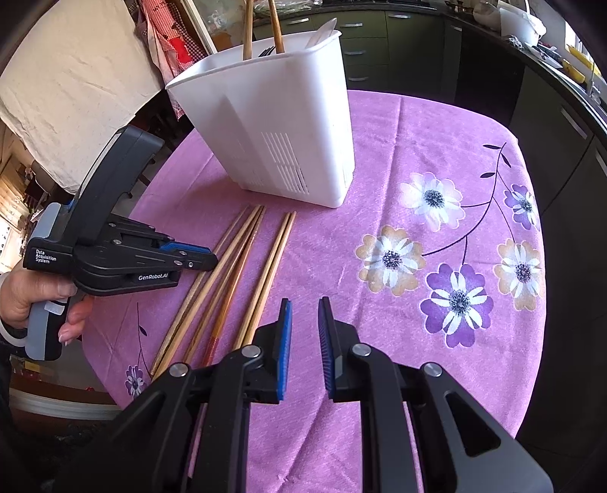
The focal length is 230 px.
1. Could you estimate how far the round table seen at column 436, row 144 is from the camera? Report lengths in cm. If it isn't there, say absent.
24.0
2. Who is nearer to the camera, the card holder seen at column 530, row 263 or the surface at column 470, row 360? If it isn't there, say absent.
absent
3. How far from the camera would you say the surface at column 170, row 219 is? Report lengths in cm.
29.2
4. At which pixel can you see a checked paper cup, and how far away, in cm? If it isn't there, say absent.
absent
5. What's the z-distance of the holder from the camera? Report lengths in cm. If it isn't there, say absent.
14.9
